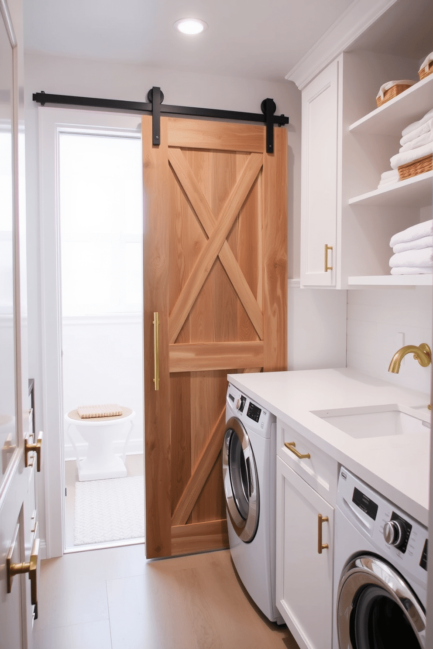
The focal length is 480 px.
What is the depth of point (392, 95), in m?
1.755
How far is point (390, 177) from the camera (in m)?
1.851
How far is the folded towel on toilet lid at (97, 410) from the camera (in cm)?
357.0
